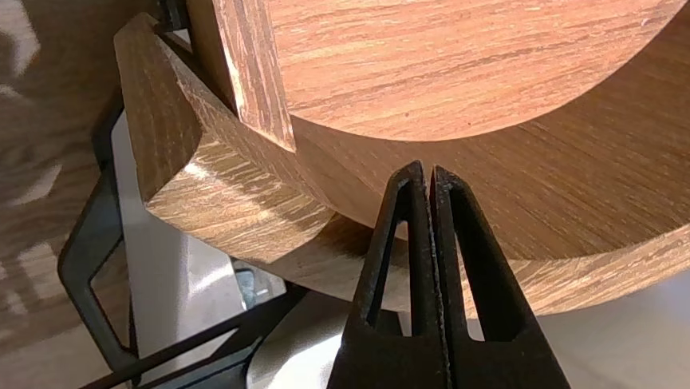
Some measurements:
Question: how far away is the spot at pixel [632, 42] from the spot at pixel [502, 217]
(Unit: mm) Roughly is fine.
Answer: 162 millimetres

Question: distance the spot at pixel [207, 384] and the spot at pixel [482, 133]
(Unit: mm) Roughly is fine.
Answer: 167 millimetres

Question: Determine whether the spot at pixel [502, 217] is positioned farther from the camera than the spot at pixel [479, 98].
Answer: no

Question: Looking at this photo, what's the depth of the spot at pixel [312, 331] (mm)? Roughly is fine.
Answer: 246 millimetres

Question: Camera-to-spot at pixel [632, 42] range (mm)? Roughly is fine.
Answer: 264 millimetres

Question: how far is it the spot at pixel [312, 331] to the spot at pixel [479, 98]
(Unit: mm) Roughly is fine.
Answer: 133 millimetres

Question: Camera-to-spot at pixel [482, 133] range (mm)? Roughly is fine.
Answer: 240 millimetres

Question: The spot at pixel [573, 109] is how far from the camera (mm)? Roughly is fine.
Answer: 256 millimetres

